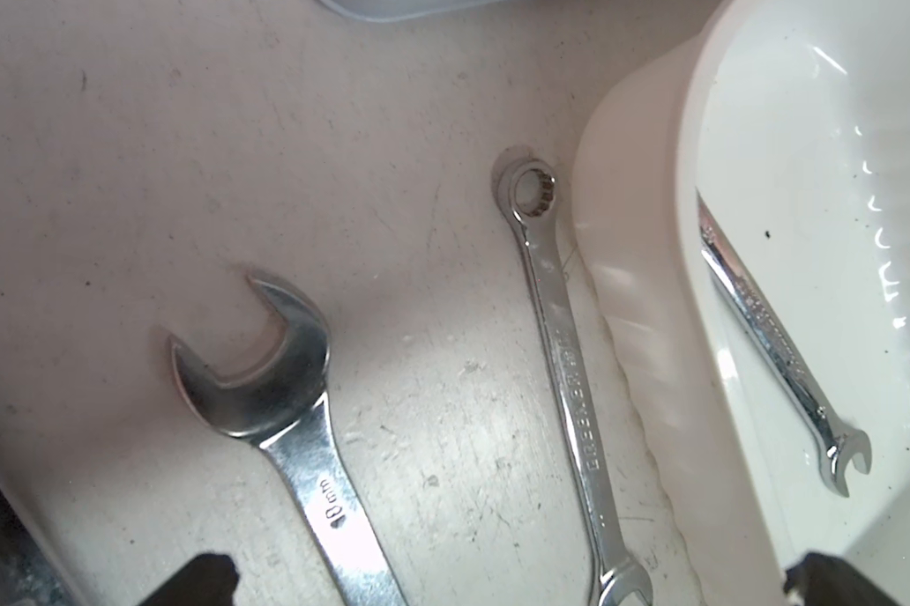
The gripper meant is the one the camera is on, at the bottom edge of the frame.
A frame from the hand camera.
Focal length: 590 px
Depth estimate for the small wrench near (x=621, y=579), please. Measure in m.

0.195 metres

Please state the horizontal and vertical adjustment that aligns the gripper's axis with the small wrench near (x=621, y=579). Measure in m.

0.036 metres right, 0.089 metres down

